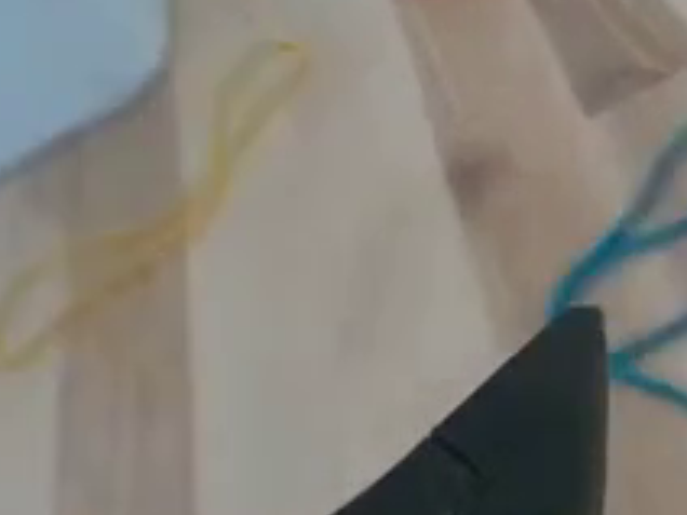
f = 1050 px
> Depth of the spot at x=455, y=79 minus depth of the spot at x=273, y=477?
49 mm
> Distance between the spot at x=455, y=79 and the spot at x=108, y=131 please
151 mm
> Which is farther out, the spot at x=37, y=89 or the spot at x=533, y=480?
the spot at x=37, y=89
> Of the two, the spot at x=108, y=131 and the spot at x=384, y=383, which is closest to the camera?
the spot at x=384, y=383
